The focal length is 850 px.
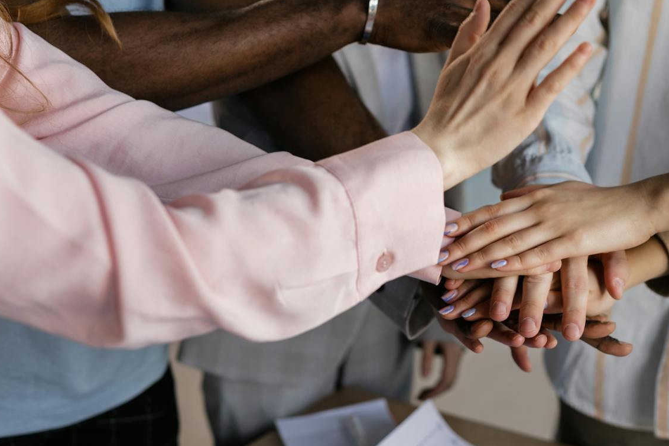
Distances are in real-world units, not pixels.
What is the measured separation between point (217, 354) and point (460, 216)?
726 mm

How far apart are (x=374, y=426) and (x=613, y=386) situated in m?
0.37

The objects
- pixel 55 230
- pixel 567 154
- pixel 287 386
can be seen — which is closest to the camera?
pixel 55 230

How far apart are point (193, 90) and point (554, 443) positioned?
0.70 metres

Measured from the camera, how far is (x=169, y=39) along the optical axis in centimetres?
104

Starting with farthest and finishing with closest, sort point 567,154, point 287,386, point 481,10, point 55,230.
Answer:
1. point 287,386
2. point 567,154
3. point 481,10
4. point 55,230

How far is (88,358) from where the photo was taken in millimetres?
1182

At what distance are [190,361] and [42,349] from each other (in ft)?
1.31

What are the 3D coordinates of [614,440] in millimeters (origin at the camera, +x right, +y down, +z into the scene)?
(448, 350, 1345)

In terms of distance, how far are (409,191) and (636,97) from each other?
0.71 m

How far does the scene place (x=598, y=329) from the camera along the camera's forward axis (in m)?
0.92

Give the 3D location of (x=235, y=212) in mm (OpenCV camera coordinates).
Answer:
(-69, -8, 607)

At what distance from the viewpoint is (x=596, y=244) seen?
940 millimetres

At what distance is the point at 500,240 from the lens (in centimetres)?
92

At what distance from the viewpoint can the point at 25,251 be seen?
0.55 meters

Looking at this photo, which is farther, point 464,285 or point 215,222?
point 464,285

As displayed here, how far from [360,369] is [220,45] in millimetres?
745

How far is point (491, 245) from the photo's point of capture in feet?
2.99

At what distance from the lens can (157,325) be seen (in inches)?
23.2

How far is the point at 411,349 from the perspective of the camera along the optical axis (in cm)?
166

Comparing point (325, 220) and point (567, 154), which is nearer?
point (325, 220)

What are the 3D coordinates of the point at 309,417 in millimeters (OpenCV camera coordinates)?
(-36, 299, 1337)

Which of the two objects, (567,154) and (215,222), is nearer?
(215,222)
